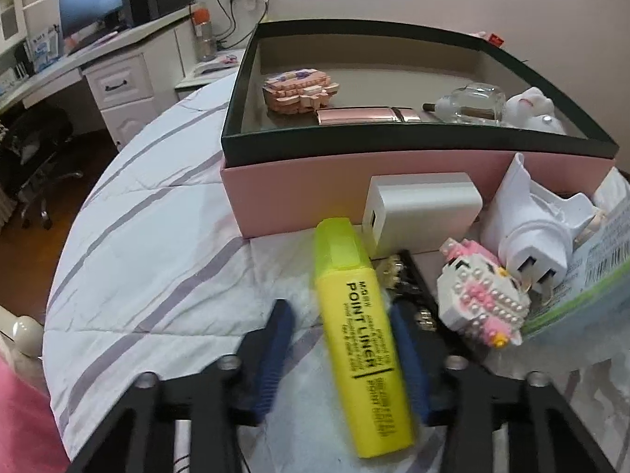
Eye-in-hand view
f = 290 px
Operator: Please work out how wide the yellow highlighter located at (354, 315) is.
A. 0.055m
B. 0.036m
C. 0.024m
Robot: C. 0.024m
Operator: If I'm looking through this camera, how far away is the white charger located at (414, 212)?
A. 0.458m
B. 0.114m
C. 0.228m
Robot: B. 0.114m
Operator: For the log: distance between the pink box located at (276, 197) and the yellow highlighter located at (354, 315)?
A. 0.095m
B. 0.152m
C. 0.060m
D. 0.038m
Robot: C. 0.060m
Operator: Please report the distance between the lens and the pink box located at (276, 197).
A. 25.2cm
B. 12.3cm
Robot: B. 12.3cm
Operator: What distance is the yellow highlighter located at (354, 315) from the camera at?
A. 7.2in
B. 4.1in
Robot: B. 4.1in
